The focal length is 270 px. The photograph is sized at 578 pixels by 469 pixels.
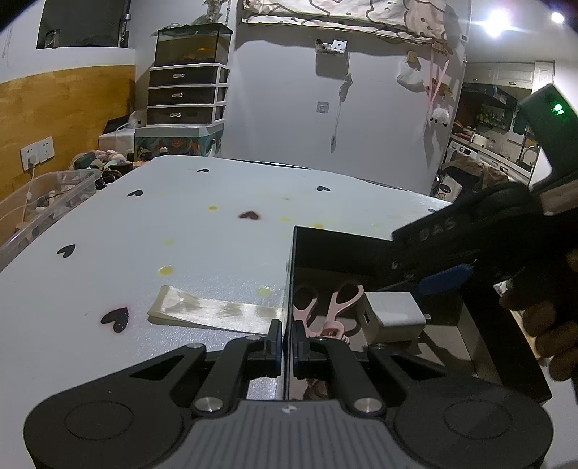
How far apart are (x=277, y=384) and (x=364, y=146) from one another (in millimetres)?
1272

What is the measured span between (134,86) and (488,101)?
3.49m

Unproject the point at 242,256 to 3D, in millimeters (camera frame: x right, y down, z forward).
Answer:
(-51, -8, 299)

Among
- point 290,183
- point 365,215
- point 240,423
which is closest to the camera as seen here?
point 240,423

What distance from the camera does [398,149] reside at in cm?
116.9

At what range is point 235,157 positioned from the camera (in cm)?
127.0

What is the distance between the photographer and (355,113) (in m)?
1.10

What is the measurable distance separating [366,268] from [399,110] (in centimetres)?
118.0

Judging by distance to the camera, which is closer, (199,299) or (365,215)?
(199,299)

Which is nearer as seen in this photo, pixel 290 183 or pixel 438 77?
pixel 290 183

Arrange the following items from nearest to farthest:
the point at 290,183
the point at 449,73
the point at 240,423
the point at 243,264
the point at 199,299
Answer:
the point at 240,423 < the point at 199,299 < the point at 243,264 < the point at 290,183 < the point at 449,73

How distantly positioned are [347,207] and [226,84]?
1.00 meters

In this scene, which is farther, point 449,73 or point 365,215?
point 449,73

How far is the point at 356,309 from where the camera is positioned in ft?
0.79

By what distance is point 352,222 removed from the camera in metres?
0.41

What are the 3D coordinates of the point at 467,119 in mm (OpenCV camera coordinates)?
(2320, -1858, 2542)

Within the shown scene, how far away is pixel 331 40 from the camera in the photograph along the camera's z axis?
0.89 m

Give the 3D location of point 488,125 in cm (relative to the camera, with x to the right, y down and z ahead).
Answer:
(248.8, -171.3, 232.0)

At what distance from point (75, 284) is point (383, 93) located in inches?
52.19

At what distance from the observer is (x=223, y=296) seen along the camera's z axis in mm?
246

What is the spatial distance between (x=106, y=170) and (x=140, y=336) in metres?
0.89

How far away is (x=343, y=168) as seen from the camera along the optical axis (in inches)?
49.57

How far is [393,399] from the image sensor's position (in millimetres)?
67
